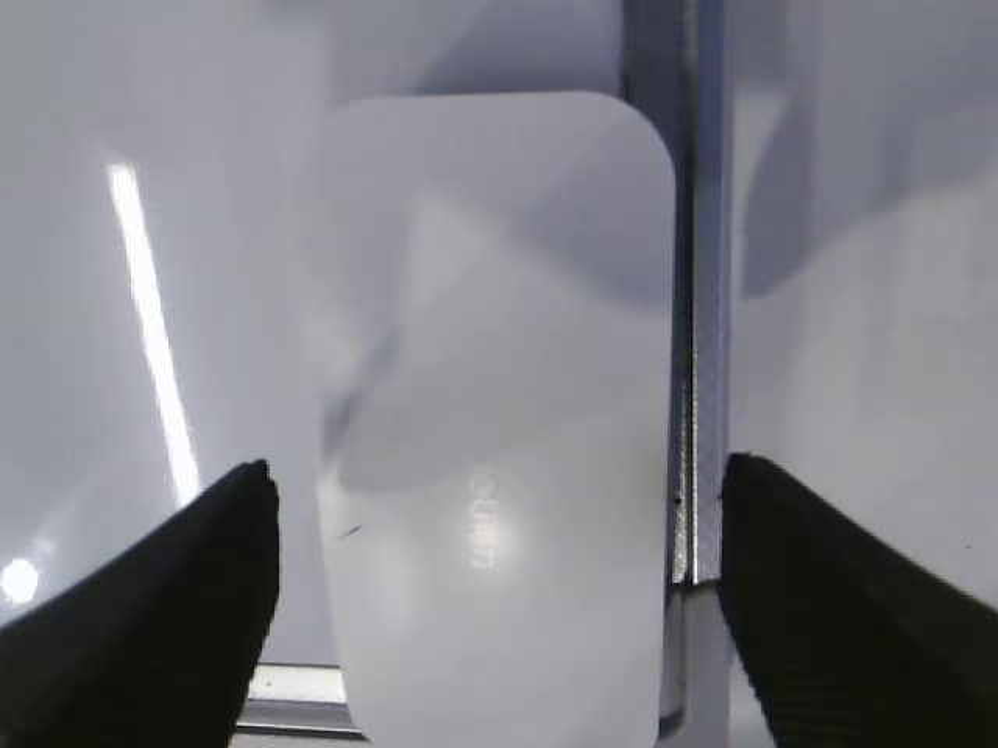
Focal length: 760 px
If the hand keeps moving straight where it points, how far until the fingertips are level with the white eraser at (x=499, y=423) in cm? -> About 3.8 cm.
